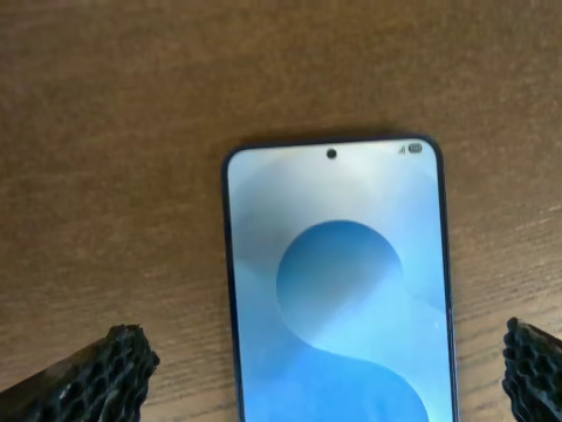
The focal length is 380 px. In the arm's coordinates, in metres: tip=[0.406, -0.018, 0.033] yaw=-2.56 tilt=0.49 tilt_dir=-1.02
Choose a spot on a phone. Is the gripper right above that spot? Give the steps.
Phone: at (336, 270)
Spot straight below the gripper: (326, 315)
Gap right in the image ≈ 0.004 m
Gap up in the image ≈ 0.015 m
Image right, in the arm's axes = (cos(yaw), sin(yaw)) = (cos(-2.56), sin(-2.56)) = (-0.836, -0.549)
Image up, in the arm's axes = (-sin(yaw), cos(yaw)) = (0.549, -0.836)
Move = gap right × image right + gap up × image up = 0.004 × (-0.836, -0.549) + 0.015 × (0.549, -0.836) = (0.005, -0.015) m
Target = tip + move = (0.406, -0.018) + (0.005, -0.015) = (0.411, -0.033) m
Distance to move = √(0.005² + (-0.015)²) = 0.016 m
Lined up (within 0.02 m)? 0.016 < 0.02, so yes
